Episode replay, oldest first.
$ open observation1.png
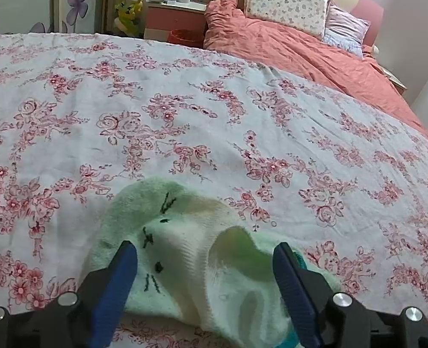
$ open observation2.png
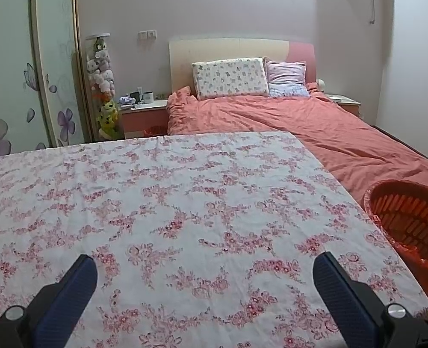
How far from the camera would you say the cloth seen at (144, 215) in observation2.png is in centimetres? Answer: 38.4 centimeters.
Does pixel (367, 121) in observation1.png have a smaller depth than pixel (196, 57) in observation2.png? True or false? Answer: True.
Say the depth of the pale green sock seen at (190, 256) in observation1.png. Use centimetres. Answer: 11.2 centimeters.
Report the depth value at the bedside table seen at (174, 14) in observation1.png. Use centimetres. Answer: 160.1 centimeters.
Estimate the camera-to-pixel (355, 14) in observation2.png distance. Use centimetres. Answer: 233.1 centimeters.
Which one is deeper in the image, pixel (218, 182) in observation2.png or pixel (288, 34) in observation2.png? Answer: Pixel (288, 34) in observation2.png.
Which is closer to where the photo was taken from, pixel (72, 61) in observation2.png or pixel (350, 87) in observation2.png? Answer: Pixel (72, 61) in observation2.png.
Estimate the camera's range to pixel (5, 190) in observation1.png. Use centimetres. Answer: 12.2 centimeters.
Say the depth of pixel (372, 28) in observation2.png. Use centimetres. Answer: 242.5 centimeters.
